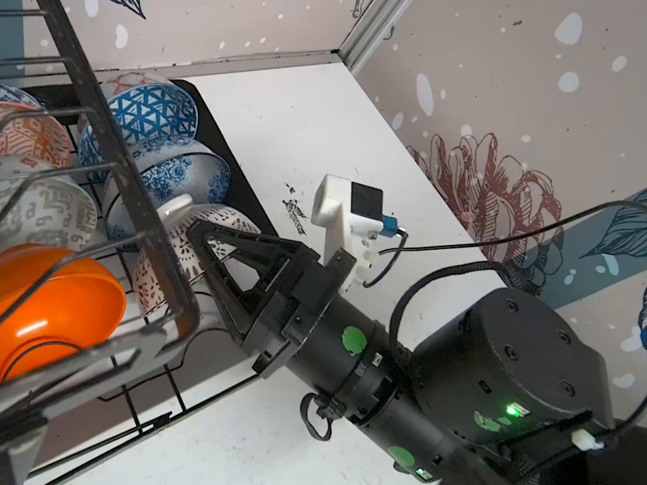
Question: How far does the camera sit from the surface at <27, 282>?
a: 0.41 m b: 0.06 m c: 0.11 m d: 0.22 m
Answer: d: 0.22 m

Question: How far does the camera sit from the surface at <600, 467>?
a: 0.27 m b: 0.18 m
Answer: a: 0.27 m

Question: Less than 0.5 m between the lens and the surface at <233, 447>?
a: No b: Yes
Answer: b: Yes

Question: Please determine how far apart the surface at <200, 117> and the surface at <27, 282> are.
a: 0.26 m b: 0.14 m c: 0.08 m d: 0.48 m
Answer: a: 0.26 m

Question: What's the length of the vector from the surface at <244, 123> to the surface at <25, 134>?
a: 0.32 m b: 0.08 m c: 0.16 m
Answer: a: 0.32 m

